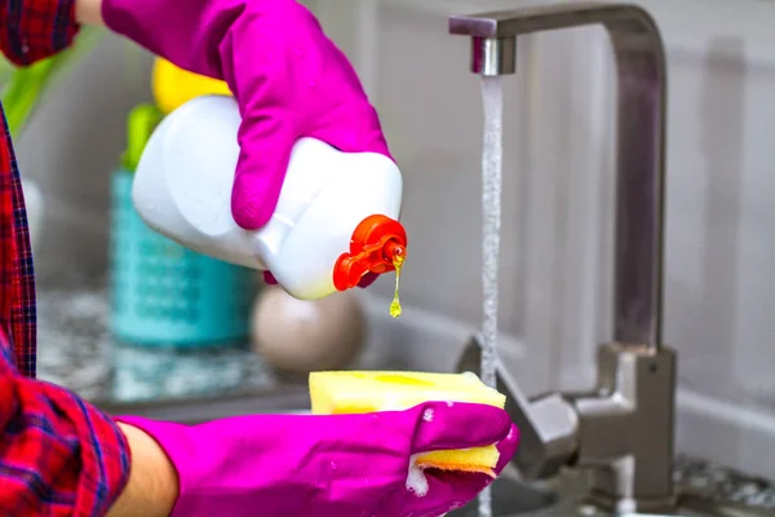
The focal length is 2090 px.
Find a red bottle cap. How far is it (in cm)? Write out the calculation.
Location: (371, 251)
Opposite edges: (333, 286), (399, 222)
Apparent span = √((399 − 333)² + (286 − 222)²) = 92 px
Actual span ≈ 5.7 cm
Distance = focal length × actual span ÷ apparent span = 2090 × 5.7 ÷ 92 = 129.5 cm
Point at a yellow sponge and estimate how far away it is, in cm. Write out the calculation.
Location: (406, 397)
Opposite edges: (310, 376), (496, 449)
Apparent span = √((496 − 310)² + (449 − 376)²) = 200 px
Actual span ≈ 12.8 cm
Distance = focal length × actual span ÷ apparent span = 2090 × 12.8 ÷ 200 = 133.8 cm
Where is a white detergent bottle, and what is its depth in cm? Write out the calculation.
Location: (302, 220)
Opposite edges: (140, 160), (406, 246)
Apparent span = √((406 − 140)² + (246 − 160)²) = 280 px
Actual span ≈ 18.0 cm
Distance = focal length × actual span ÷ apparent span = 2090 × 18.0 ÷ 280 = 134.4 cm
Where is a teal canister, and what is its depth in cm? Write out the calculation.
Location: (169, 273)
Opposite edges: (131, 115), (203, 345)
Apparent span = √((203 − 131)² + (345 − 115)²) = 241 px
Actual span ≈ 25.3 cm
Distance = focal length × actual span ÷ apparent span = 2090 × 25.3 ÷ 241 = 219.4 cm
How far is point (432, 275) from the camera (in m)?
2.128
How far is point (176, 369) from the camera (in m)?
2.139
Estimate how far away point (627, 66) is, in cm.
168.8
